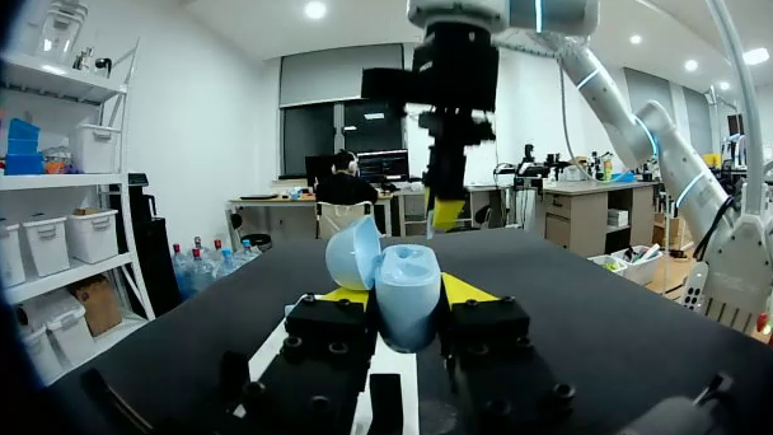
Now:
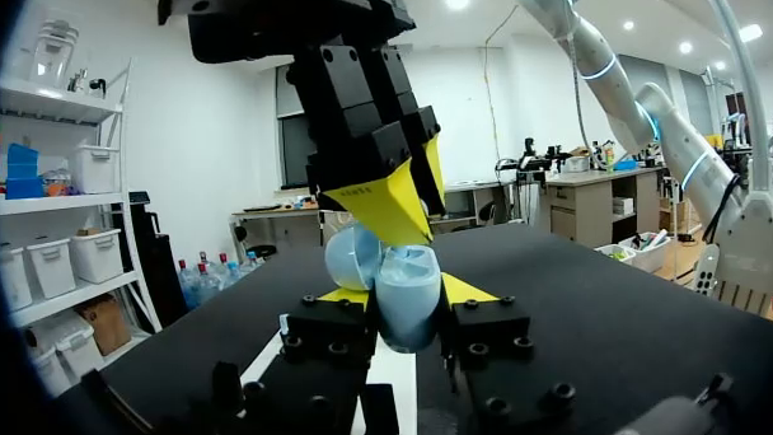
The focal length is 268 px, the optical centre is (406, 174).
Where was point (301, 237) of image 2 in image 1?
[296, 227]
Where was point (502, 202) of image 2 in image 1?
[498, 206]
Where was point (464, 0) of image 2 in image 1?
hidden
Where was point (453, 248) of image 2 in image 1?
[451, 249]
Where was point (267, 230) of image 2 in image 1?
[263, 219]
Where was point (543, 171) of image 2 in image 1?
[541, 177]
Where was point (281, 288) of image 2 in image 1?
[279, 281]
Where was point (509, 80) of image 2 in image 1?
[511, 86]
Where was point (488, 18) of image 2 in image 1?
hidden
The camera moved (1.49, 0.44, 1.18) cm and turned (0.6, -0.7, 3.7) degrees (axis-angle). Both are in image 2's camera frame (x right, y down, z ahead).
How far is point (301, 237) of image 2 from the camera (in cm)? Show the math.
Same point in image 1: (296, 227)
Lens distortion: too large to triangulate
Estimated depth ≈ 272.8 cm
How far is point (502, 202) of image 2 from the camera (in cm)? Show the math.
Same point in image 1: (498, 206)
Lens distortion: small
With the camera's turn undone = (498, 206) rotated by (-0.6, 0.7, -3.7) degrees = (504, 203)
Disparity in x = 504 − 502 = 2 px, too small to triangulate
Estimated depth ≈ 250.4 cm
